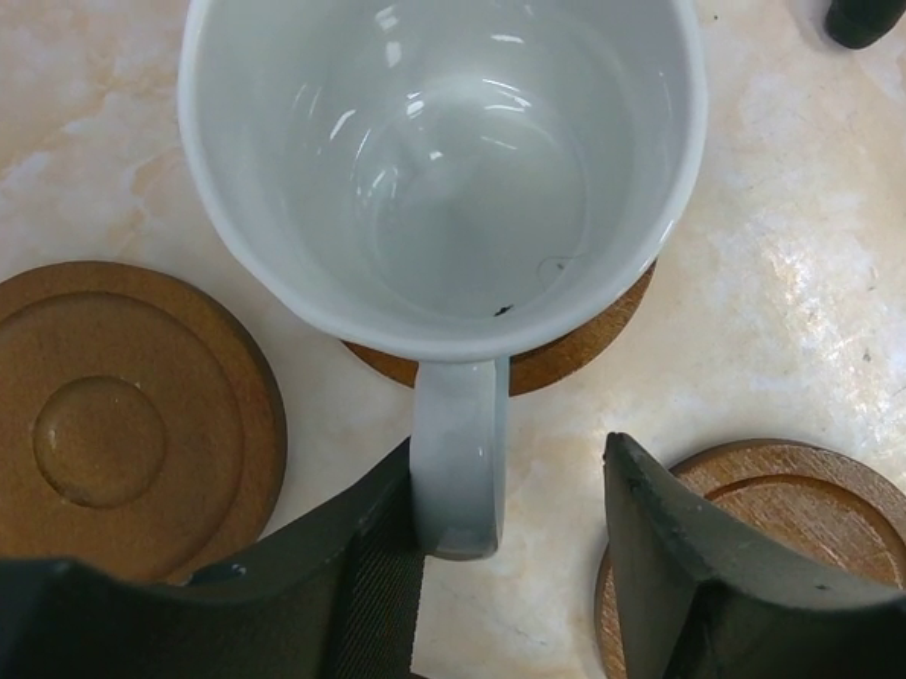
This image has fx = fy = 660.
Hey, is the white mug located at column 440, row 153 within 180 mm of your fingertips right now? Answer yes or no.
yes
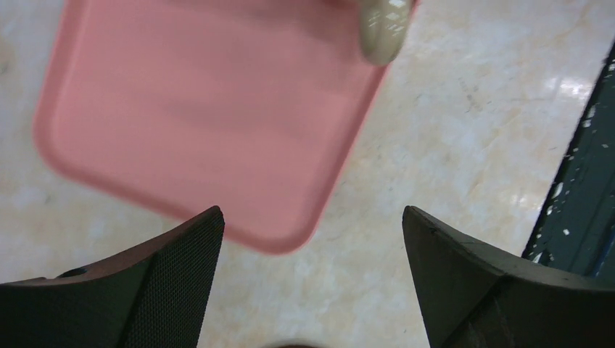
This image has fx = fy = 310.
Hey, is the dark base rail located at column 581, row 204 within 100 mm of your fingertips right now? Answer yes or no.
no
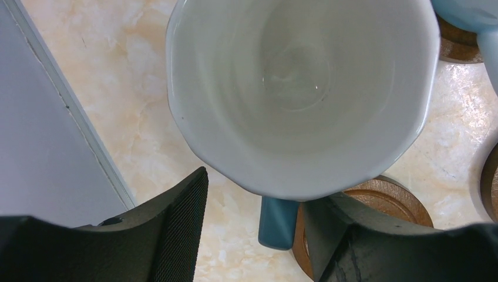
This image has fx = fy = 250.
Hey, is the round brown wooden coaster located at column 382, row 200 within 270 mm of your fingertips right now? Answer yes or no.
yes
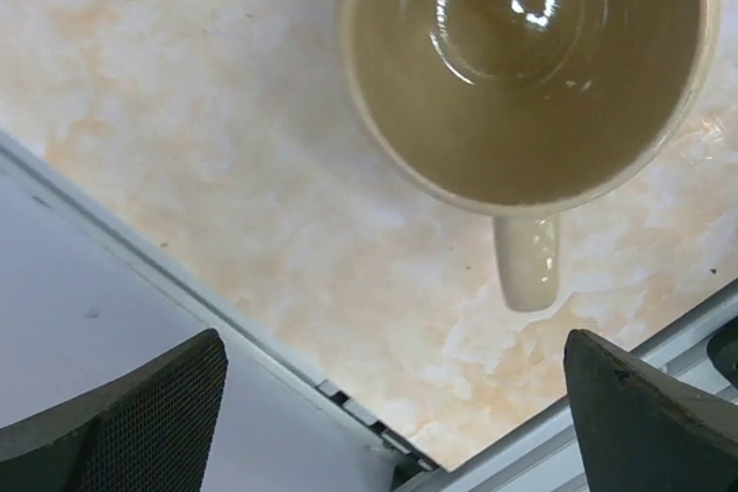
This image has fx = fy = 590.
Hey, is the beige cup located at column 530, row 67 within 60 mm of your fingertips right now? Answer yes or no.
no
